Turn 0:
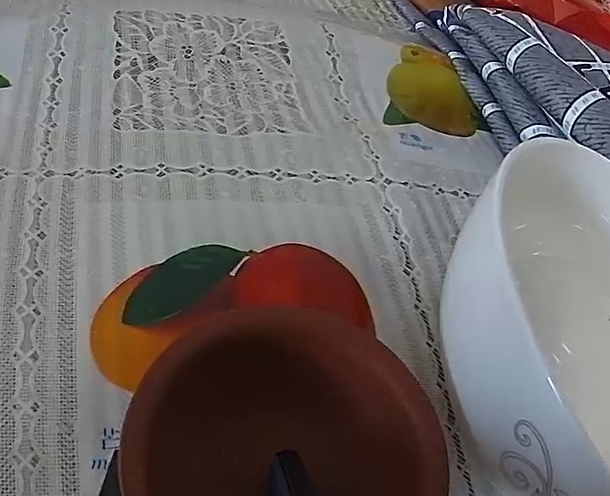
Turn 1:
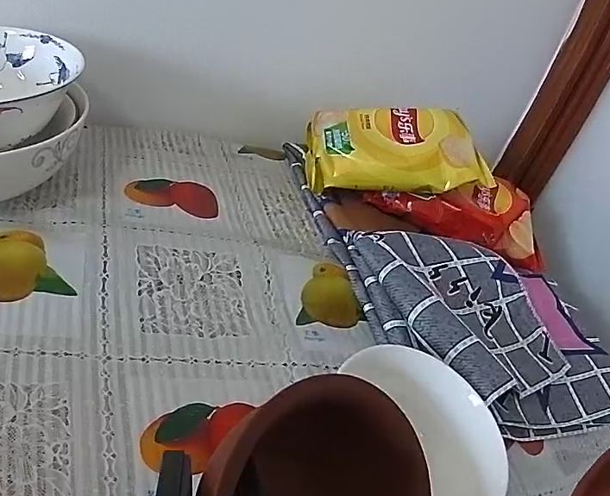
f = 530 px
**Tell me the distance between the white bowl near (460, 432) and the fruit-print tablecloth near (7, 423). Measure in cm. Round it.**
27 cm.

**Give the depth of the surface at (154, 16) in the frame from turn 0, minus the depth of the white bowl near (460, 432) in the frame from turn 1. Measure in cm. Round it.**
-8 cm.

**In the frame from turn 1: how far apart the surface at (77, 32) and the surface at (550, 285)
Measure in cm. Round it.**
54 cm.

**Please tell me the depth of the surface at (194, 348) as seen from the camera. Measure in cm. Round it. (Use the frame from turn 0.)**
10 cm.

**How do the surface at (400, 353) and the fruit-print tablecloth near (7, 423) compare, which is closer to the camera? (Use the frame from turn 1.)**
The fruit-print tablecloth near (7, 423).

